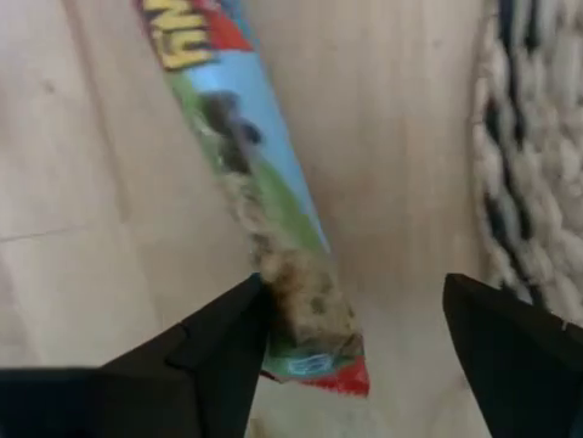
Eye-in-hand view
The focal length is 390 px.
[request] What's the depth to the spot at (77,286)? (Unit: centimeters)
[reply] 13.0
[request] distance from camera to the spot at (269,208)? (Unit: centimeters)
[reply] 9.0
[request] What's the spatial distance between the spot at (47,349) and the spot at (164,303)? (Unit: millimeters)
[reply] 47
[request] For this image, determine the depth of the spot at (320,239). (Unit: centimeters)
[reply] 9.3
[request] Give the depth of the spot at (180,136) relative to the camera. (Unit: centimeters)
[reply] 11.5
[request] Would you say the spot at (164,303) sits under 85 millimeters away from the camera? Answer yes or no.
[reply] No.
